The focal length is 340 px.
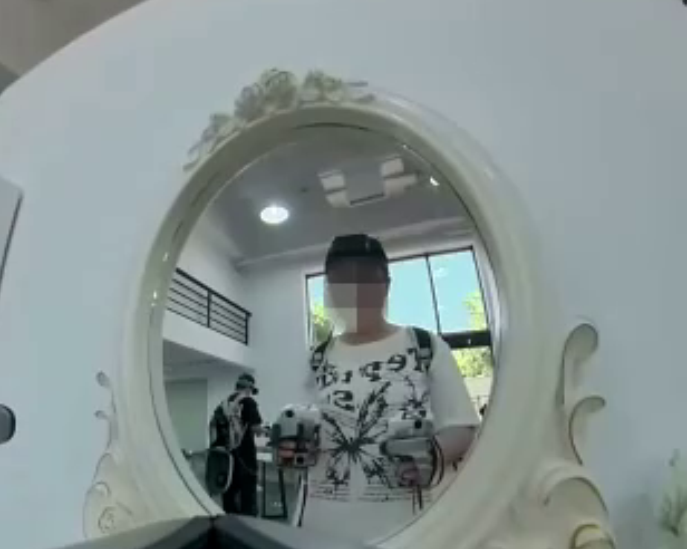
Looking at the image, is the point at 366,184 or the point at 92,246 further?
the point at 92,246

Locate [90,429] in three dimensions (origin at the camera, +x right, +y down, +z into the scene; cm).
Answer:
(-40.0, 24.9, 40.2)

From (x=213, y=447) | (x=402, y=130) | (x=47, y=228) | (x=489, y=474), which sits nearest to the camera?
(x=489, y=474)

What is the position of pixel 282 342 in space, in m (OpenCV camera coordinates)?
(-0.073, 0.084, 0.411)

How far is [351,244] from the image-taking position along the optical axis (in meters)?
0.44

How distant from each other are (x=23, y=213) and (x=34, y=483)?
33.77 inches

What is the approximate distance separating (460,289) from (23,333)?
0.89 meters

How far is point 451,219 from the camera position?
414mm

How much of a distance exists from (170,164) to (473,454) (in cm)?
62.6

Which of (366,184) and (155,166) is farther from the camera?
(155,166)

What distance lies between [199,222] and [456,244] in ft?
1.21

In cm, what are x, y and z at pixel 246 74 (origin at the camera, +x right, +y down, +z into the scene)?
(-15.3, -37.8, 59.1)

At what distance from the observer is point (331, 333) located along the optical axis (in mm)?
405

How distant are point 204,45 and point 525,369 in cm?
86.4

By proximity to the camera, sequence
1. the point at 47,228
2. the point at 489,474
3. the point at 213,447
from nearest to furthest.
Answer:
the point at 489,474 → the point at 213,447 → the point at 47,228

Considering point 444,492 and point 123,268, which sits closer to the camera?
point 444,492

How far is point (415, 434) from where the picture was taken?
0.34 metres

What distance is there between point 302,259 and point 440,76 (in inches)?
12.70

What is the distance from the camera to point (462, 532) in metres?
0.26

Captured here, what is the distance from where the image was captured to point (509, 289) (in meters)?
0.34

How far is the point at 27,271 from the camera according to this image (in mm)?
634

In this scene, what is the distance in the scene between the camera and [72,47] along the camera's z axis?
1.25 metres

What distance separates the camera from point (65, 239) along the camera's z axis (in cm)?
60.4
